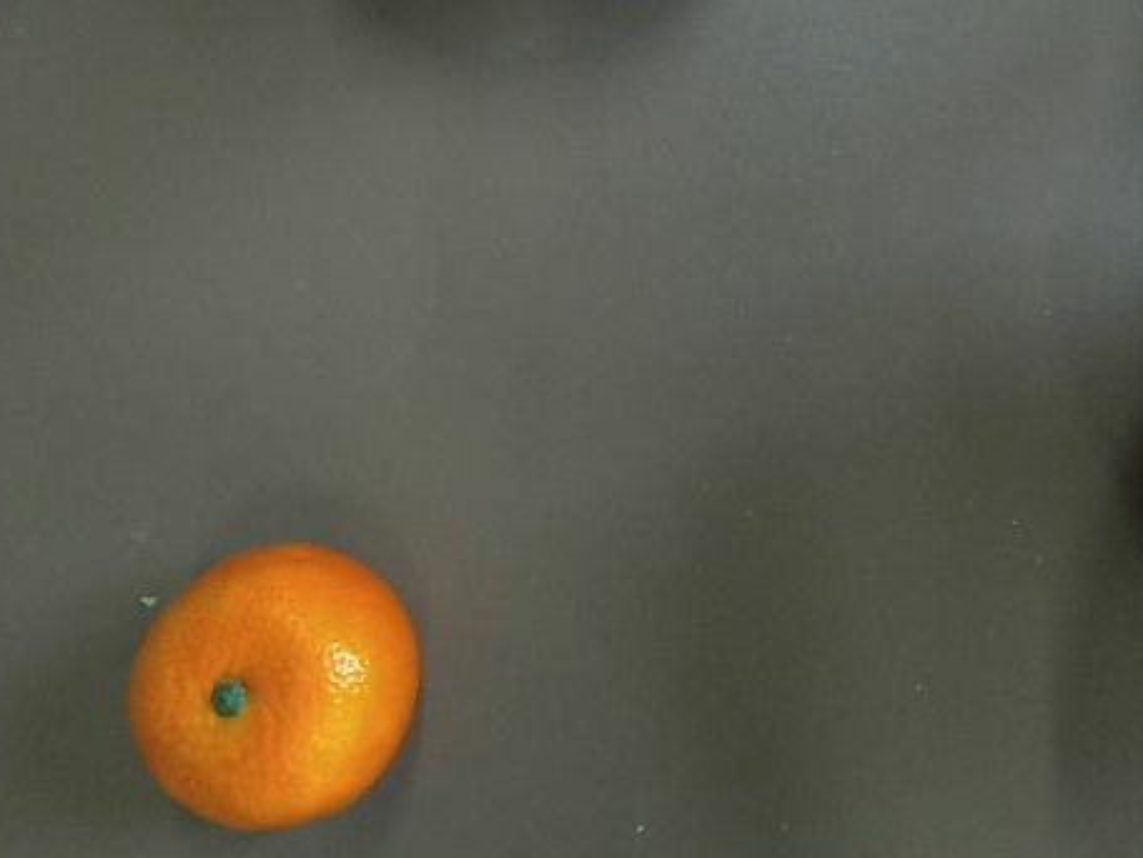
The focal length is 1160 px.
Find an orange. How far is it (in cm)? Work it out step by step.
Pixel: (276, 673)
Edge pixels: (180, 592), (371, 783)
Span in the image = √((371 − 180)² + (783 − 592)²) = 270 px
True span ≈ 7.0 cm
Distance from the camera = focal length × true span ÷ span in the image = 1160 × 7.0 ÷ 270 = 30.1 cm
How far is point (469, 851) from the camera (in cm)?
33.1
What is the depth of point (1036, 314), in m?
0.338
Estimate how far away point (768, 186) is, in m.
0.350
